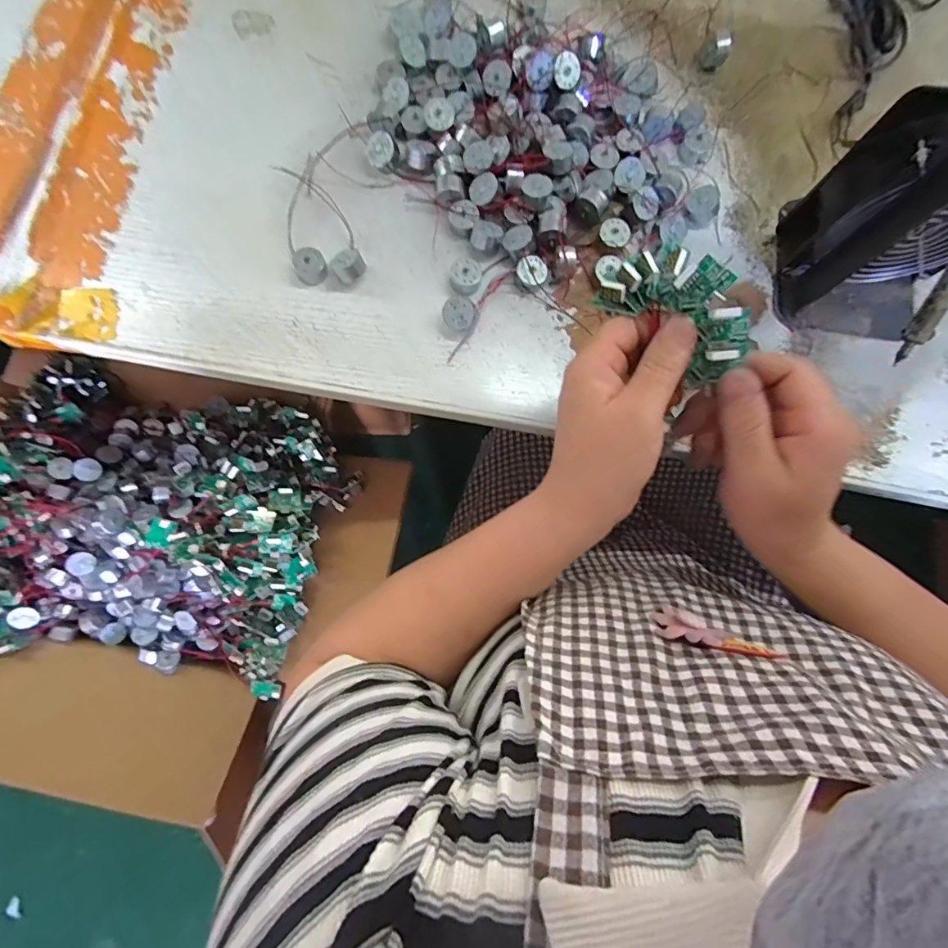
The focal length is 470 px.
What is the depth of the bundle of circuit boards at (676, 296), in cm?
23.9
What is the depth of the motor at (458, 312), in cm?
34.7
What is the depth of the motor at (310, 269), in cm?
35.2
